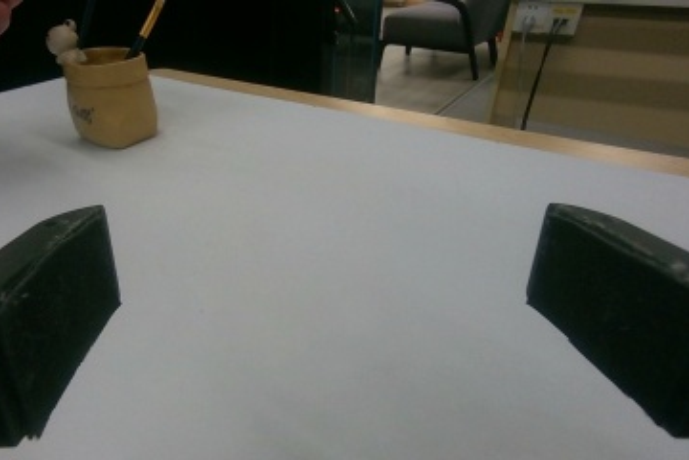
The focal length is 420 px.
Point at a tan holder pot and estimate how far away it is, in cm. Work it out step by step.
Location: (111, 98)
Endpoints: (70, 104), (151, 91)
Span in the image = sqrt((151 - 70)^2 + (104 - 91)^2) = 82 px
Physical span ≈ 7.4 cm
Depth = focal length * physical span / span in the image = 420 * 7.4 / 82 = 37.9 cm
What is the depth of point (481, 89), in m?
2.916
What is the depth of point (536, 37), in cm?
128.5
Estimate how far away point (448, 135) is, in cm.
39.9
